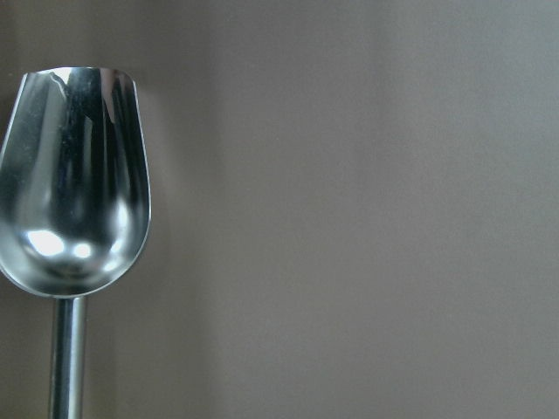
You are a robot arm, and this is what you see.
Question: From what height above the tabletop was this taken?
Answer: It's 0.288 m up.

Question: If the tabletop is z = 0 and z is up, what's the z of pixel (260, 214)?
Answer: It's 0.000 m up.

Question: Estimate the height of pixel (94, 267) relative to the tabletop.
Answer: It's 0.032 m up.

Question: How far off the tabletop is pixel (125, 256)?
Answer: Its height is 0.034 m.

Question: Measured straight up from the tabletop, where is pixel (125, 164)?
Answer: It's 0.020 m up.

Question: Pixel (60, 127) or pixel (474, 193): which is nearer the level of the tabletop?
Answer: Pixel (474, 193) is lower.

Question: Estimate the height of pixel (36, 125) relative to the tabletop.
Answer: Its height is 0.023 m.

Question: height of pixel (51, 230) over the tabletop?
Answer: Its height is 0.031 m.

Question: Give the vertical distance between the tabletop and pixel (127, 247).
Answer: It's 0.031 m up.

